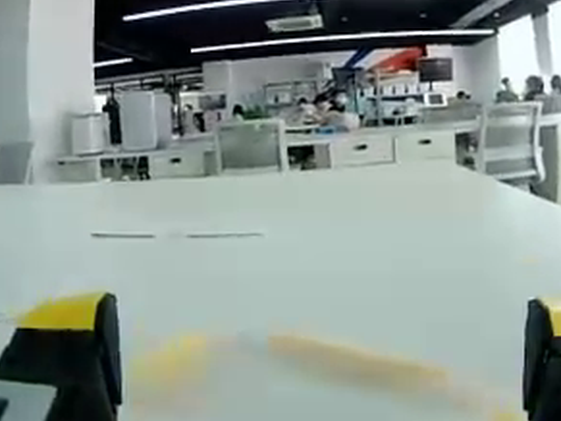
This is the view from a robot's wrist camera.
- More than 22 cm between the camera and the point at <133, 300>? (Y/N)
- Y
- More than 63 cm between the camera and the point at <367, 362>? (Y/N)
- N
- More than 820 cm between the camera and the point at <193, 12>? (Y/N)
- N
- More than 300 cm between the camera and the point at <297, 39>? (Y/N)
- Y
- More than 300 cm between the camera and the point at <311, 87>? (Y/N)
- Y
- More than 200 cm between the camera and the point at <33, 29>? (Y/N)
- Y
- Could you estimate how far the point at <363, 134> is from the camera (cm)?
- 259 cm from the camera.
